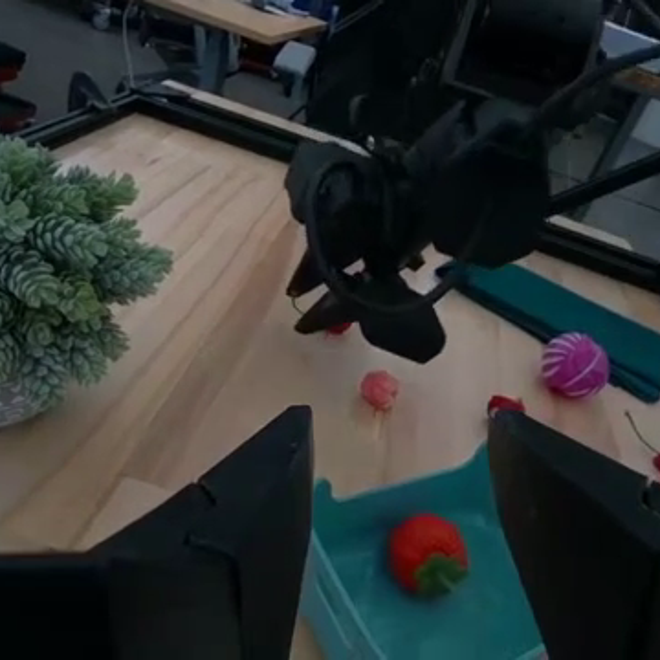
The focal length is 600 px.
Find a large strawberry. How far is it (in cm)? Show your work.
Position in the image: (426, 547)
Opposite edges: (417, 515), (437, 595)
Apparent span = √((437 - 417)² + (595 - 515)²) = 82 px
True span ≈ 4.0 cm
Depth = focal length · true span / apparent span = 600 · 4.0 / 82 = 29.3 cm
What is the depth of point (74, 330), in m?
0.280
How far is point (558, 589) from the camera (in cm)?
8.0
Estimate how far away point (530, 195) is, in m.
0.284
